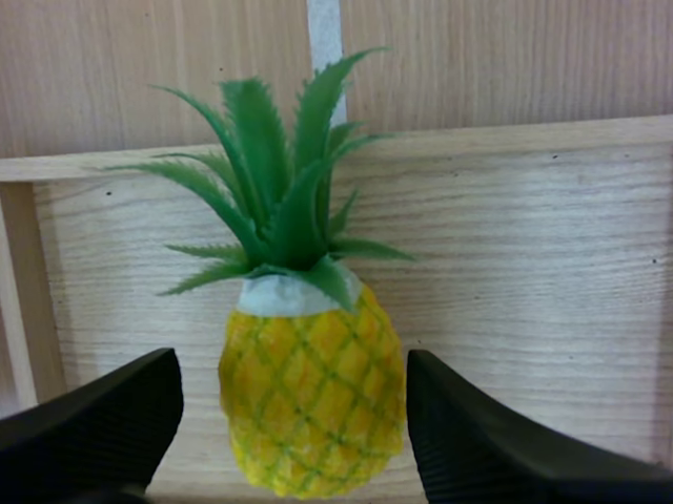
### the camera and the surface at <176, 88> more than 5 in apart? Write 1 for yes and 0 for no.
1

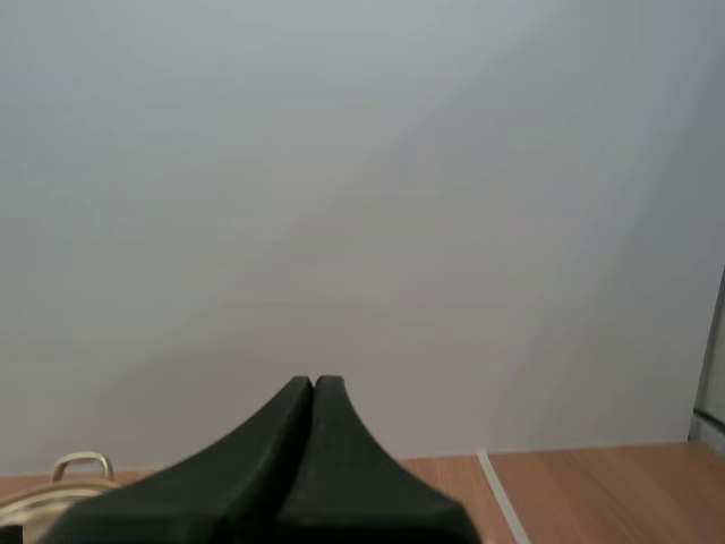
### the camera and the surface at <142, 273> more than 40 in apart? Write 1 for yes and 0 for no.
0

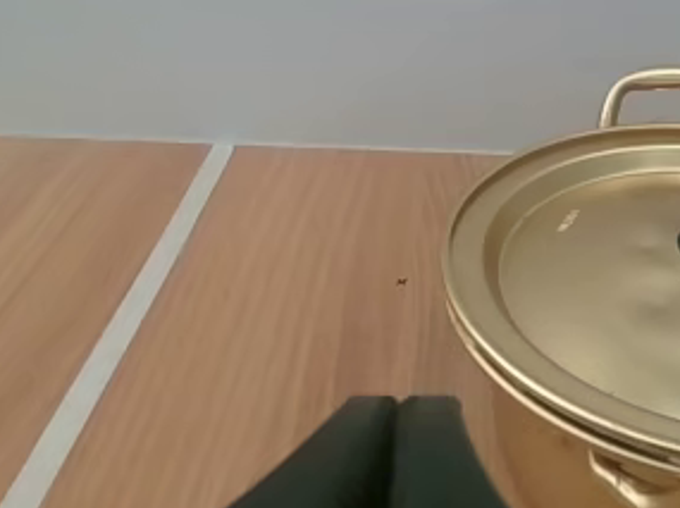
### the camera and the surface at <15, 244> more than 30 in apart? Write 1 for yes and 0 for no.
0

